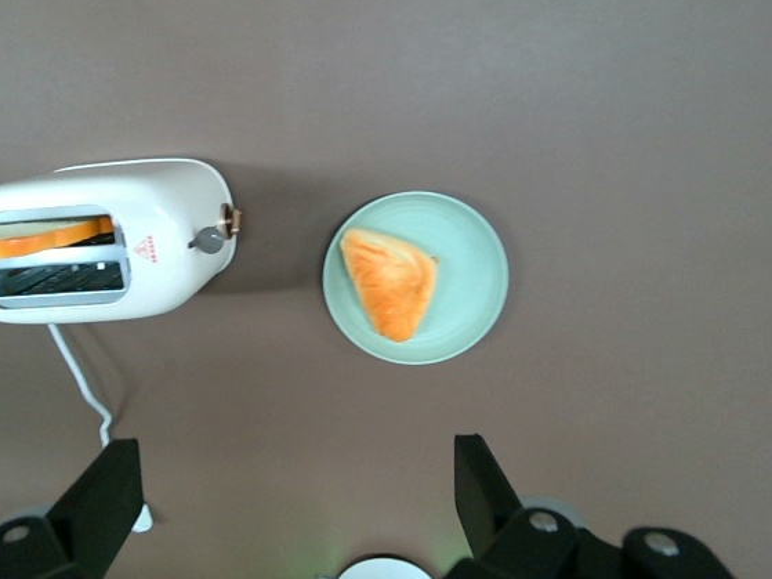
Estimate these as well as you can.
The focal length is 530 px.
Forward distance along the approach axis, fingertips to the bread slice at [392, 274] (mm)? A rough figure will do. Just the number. 400
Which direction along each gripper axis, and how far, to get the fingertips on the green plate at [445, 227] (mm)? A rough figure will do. 126 to the right, then 22 up, then 429 forward
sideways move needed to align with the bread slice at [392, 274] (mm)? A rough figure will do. 67 to the right
